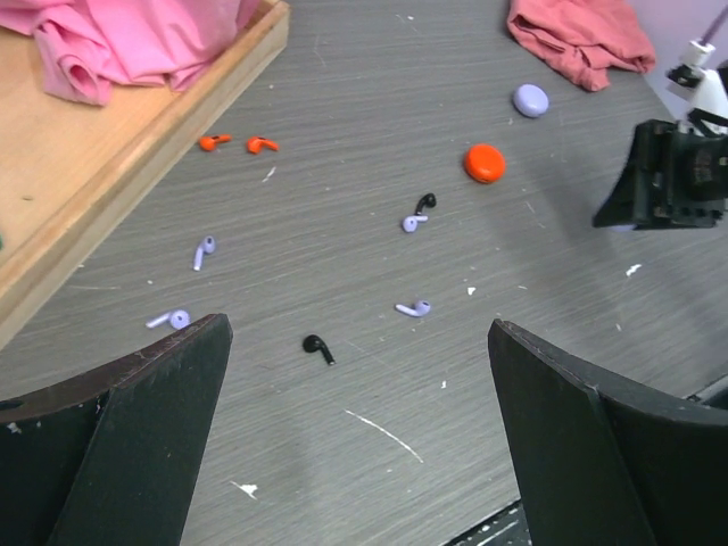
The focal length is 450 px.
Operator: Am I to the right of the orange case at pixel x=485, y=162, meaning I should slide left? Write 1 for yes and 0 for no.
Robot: 0
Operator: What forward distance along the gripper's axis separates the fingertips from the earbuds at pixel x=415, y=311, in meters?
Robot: 0.166m
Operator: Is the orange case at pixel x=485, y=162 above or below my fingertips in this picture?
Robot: above
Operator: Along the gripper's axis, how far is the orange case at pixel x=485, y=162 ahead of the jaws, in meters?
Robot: 0.353m
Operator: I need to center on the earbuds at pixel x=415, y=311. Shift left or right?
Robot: right
